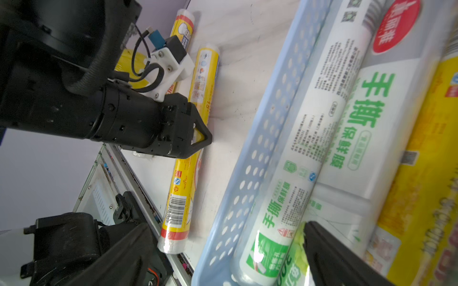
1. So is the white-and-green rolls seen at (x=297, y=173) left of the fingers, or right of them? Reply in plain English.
Should be right.
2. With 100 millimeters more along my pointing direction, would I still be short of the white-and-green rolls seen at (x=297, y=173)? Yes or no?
No
